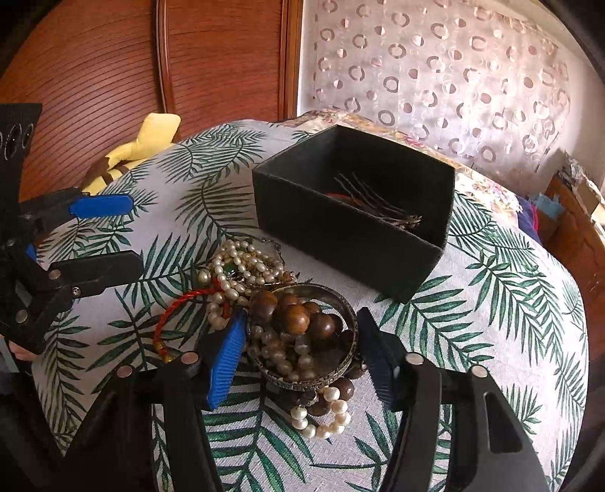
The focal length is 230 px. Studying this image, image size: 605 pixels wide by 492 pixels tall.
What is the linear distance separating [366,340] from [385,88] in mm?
2088

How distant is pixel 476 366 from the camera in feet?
0.199

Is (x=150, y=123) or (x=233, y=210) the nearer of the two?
(x=233, y=210)

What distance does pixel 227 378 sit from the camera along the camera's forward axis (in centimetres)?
7.9

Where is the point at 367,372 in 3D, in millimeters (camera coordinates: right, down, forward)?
(37, 67, 117)

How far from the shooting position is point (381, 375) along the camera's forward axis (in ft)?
0.247

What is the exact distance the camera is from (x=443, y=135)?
4.793 feet

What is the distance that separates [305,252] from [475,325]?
142mm

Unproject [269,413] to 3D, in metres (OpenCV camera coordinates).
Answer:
(-0.017, 0.083, 0.101)

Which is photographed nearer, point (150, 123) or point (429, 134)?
point (150, 123)

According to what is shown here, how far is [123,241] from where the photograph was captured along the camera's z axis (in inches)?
6.95

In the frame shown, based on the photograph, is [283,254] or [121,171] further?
[121,171]

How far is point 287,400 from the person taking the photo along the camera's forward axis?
10.2 cm

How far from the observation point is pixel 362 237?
0.128 meters

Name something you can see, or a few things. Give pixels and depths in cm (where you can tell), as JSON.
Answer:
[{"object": "hair comb", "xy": [378, 204], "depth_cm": 20.0}, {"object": "black box", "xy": [340, 227], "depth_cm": 13.3}, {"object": "metal bangle", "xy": [352, 322]}, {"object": "bed", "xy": [492, 322], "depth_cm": 13.2}, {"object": "red cord", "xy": [168, 312]}]

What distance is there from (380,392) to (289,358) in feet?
0.147

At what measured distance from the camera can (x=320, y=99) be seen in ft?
6.068

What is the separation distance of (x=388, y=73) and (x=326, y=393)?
6.941ft
